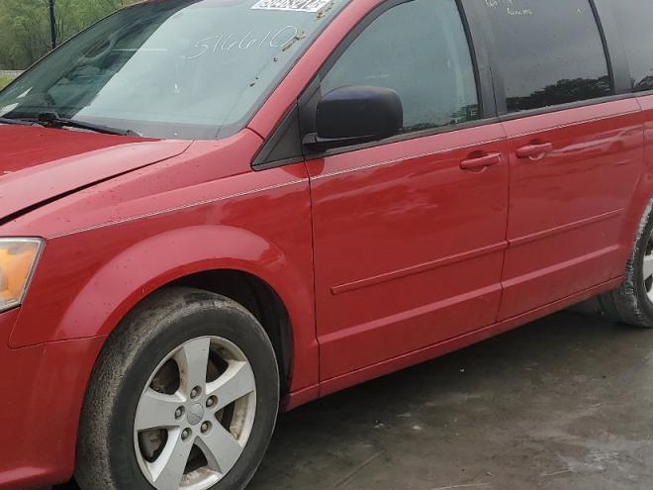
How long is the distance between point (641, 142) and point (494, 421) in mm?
1675

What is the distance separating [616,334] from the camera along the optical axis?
5030mm

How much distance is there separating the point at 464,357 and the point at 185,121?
208 cm

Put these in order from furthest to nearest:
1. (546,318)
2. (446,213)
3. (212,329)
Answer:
1. (546,318)
2. (446,213)
3. (212,329)

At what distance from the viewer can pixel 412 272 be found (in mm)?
3479

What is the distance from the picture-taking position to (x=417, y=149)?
3482 millimetres

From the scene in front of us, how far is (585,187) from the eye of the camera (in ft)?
14.2

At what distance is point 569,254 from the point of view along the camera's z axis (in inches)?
170

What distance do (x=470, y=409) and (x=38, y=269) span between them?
2099 millimetres

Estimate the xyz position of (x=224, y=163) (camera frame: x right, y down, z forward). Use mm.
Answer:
(-314, -248, 2874)

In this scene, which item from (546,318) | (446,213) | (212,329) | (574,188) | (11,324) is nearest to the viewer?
(11,324)

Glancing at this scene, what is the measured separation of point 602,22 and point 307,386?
2482 millimetres

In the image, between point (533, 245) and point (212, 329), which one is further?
point (533, 245)

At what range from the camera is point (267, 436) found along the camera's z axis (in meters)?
3.05

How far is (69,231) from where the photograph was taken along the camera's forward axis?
2.47 m

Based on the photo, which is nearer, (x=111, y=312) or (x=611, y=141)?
(x=111, y=312)

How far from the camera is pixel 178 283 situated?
283 cm

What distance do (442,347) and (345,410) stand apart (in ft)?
1.55

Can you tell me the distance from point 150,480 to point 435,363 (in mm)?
2022

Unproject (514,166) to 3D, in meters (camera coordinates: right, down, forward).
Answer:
(0.75, -0.31, 3.88)

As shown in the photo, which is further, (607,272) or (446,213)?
(607,272)

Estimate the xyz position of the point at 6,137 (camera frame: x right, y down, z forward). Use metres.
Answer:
(-1.11, -0.38, 3.19)

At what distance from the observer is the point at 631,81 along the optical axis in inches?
185
